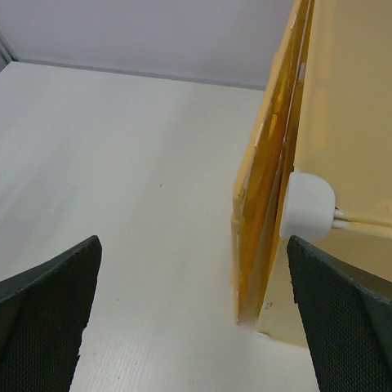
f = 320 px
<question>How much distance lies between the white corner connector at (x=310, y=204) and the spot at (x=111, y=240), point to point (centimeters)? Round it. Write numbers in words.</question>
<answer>forty-six centimetres</answer>
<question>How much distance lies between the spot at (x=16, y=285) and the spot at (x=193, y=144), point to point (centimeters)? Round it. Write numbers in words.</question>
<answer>sixty centimetres</answer>
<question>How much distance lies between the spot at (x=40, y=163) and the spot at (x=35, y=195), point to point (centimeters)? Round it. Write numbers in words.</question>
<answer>eight centimetres</answer>
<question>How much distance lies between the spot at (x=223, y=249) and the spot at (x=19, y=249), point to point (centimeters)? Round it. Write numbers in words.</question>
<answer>thirty-seven centimetres</answer>
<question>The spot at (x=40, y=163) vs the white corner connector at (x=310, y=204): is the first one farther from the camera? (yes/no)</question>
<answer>yes</answer>
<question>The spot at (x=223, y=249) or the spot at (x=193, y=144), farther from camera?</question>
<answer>the spot at (x=193, y=144)</answer>
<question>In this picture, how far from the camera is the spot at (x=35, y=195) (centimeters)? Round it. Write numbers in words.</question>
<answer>sixty-four centimetres</answer>
